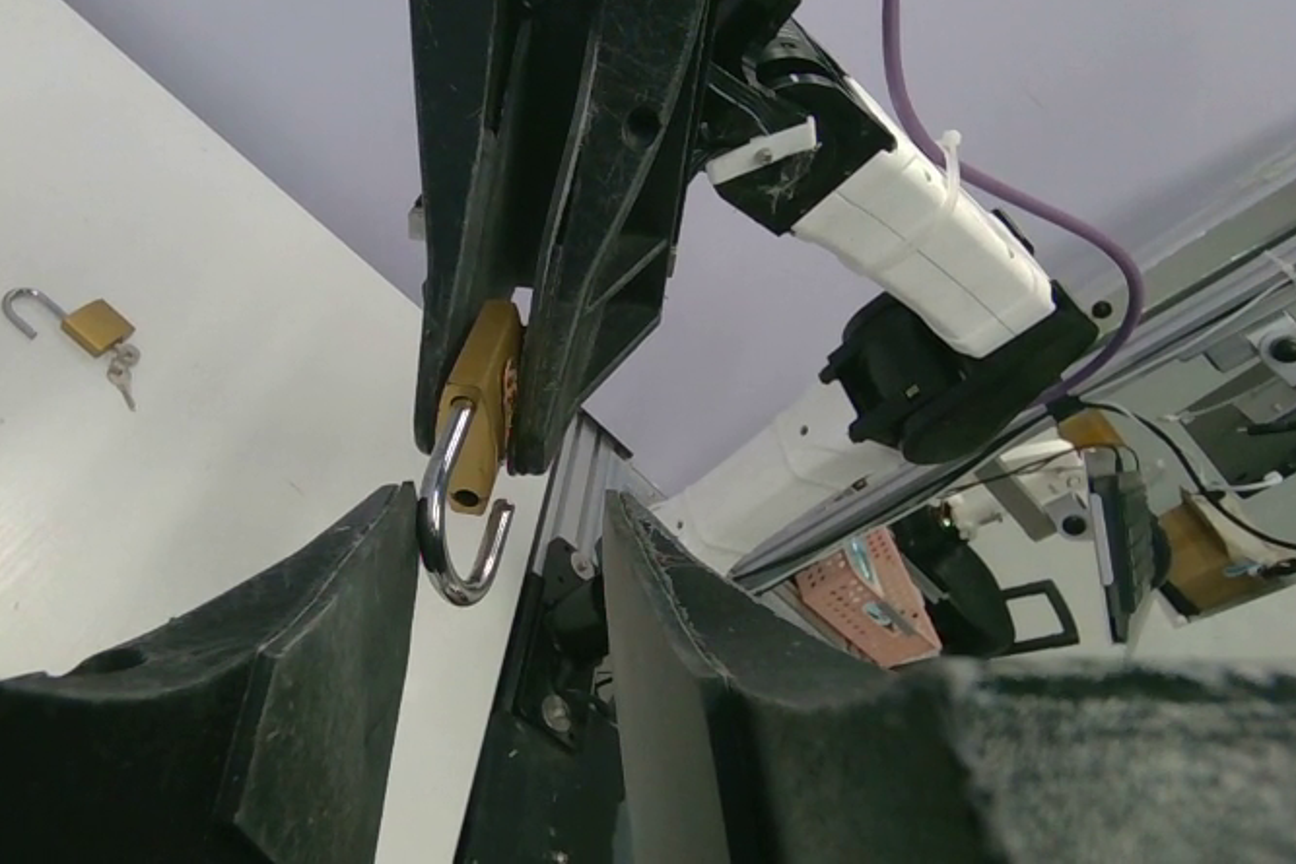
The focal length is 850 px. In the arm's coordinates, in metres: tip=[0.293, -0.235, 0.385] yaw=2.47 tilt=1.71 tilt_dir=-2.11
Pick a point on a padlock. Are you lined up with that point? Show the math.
Padlock: at (484, 364)
Where the gripper would land if it went straight down: below the picture
Offset right in the picture ~ -0.009 m
Offset up in the picture ~ 0.032 m
Picture right, in the arm's axes = (cos(yaw), sin(yaw)) = (cos(2.47), sin(2.47)) = (-0.783, 0.622)
Picture up, in the arm's axes = (-sin(yaw), cos(yaw)) = (-0.622, -0.783)
Move = offset right * picture right + offset up * picture up = -0.009 * (-0.783, 0.622) + 0.032 * (-0.622, -0.783) = (-0.013, -0.031) m
Goal = tip + move = (0.293, -0.235) + (-0.013, -0.031) = (0.280, -0.266) m
Distance to move = sqrt((-0.013)**2 + (-0.031)**2) = 0.034 m
Lined up (within 0.02 m)? 0.034 >= 0.02, so no
